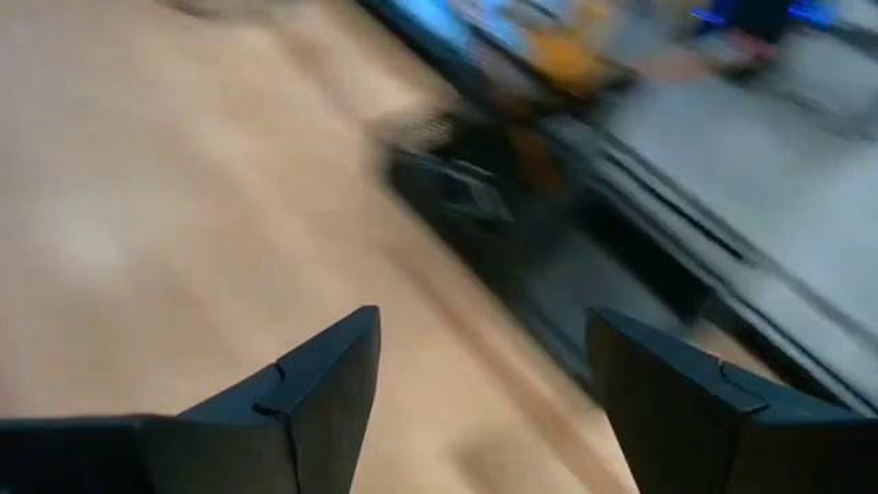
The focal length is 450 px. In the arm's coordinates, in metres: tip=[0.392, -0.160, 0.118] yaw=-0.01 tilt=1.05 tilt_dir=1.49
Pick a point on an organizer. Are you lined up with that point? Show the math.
Organizer: at (467, 192)
Going straight down, the gripper lands at: (436, 455)
Error right in the image ≈ 0.016 m
Error up in the image ≈ 0.160 m
Image right, in the arm's axes = (cos(yaw), sin(yaw)) = (cos(-0.01), sin(-0.01)) = (1.000, -0.010)
Image up, in the arm's axes = (-sin(yaw), cos(yaw)) = (0.010, 1.000)
Move = error right × image right + error up × image up = 0.016 × (1.000, -0.010) + 0.160 × (0.010, 1.000) = (0.018, 0.160) m
Goal = tip + move = (0.392, -0.160) + (0.018, 0.160) = (0.410, 0.000) m
Distance to move = √(0.018² + 0.160²) = 0.161 m
Lined up (within 0.02 m)? 0.161 ≥ 0.02, so no
